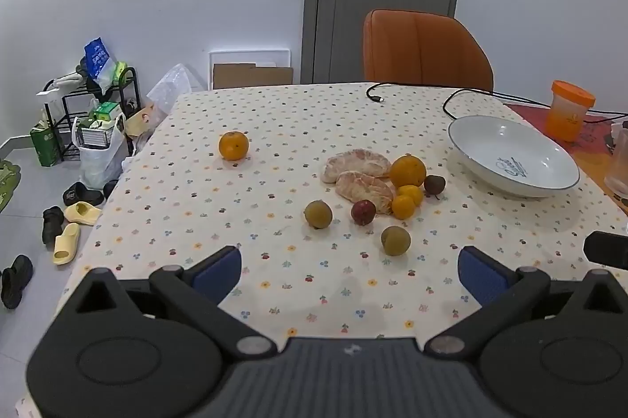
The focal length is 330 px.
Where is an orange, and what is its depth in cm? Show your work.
Pixel: (233, 144)
Endpoints: (218, 145), (249, 145)
Size in the image = 249 - 218 = 31 px
True size: about 3.9 cm
Distance from the camera = focal length * true size / size in the image = 330 * 3.9 / 31 = 41.5 cm
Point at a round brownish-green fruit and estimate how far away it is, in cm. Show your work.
Pixel: (395, 238)
Endpoints: (391, 226), (400, 254)
Size in the image = sqrt((400 - 391)^2 + (254 - 226)^2) = 29 px
True size: about 2.7 cm
Distance from the camera = focal length * true size / size in the image = 330 * 2.7 / 29 = 30.7 cm
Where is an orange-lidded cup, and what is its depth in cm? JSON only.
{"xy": [572, 102], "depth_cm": 53.9}
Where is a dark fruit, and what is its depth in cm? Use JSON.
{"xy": [363, 211], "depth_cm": 32.1}
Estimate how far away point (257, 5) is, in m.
1.57
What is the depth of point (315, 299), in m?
0.25
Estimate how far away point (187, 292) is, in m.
0.08
